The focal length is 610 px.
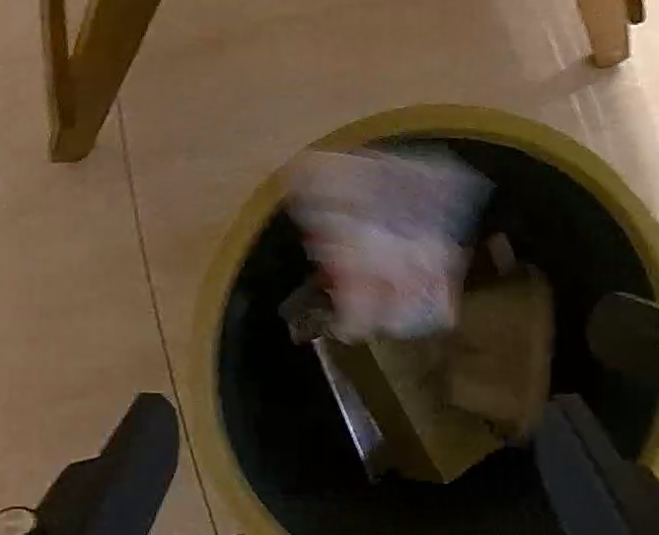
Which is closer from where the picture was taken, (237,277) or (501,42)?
(237,277)

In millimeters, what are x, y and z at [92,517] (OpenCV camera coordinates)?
(-37, 39, 83)

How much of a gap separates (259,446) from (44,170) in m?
0.36

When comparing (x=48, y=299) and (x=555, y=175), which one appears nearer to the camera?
(x=555, y=175)

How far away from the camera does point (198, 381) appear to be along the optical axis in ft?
0.85

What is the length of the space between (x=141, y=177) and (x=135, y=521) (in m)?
0.46

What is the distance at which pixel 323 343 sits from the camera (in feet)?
1.25

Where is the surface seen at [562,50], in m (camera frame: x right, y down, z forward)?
(0.222, -0.207, 0.525)

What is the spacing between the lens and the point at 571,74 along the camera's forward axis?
1.716ft

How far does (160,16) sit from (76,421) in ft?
1.26

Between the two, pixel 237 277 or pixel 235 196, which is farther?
pixel 235 196

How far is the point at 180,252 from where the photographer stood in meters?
0.51

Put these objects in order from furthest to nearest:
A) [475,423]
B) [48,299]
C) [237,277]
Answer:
[48,299] > [475,423] > [237,277]

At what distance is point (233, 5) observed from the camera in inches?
20.90

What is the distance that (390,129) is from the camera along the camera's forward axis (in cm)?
27.1

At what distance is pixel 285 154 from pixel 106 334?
0.732 ft

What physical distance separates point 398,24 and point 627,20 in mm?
214

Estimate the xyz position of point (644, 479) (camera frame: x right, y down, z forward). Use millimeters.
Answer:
(52, 36, 87)

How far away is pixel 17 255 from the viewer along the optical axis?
51.3 centimetres

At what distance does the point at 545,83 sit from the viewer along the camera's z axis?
522mm

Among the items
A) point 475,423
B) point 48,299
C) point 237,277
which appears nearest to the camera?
point 237,277

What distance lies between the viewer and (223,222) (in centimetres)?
51.5

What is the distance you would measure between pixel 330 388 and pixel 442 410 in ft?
0.24
